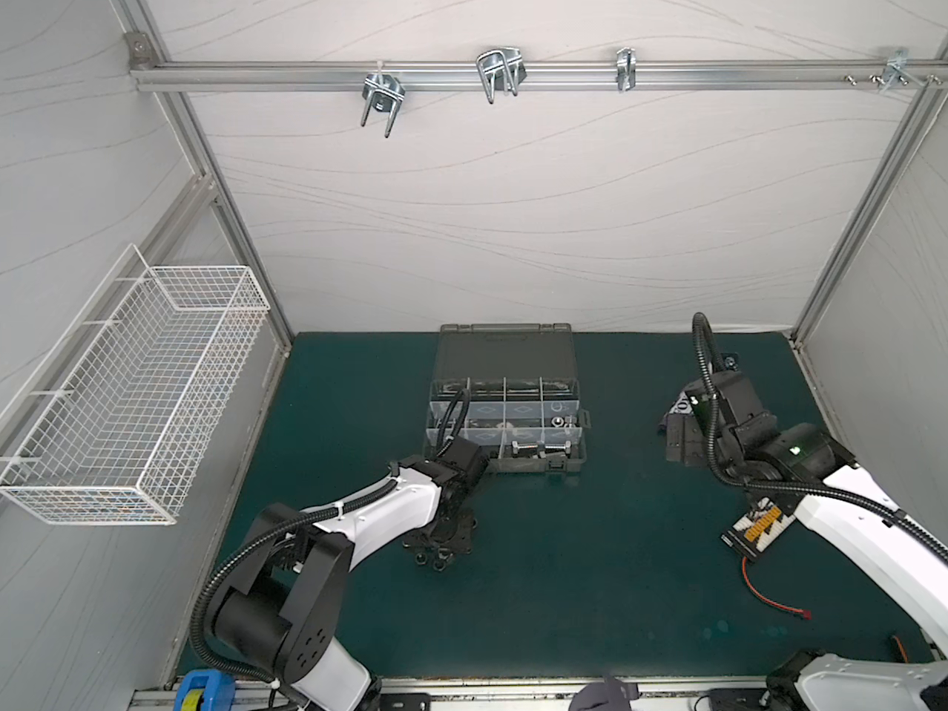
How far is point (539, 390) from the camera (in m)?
1.080
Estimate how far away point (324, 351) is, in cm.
122.8
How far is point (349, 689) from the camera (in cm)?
62.0
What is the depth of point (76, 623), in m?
0.679
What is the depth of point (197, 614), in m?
0.428
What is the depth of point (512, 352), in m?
1.189
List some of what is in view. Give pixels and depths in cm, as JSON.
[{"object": "white wire basket", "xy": [116, 427], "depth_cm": 69.5}, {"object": "blue tape dispenser", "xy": [202, 703], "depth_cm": 72.8}]
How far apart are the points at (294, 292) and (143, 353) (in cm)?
44.5
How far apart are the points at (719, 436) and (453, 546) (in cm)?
43.4
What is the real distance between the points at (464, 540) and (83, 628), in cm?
49.3
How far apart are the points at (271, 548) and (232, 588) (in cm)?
5.6
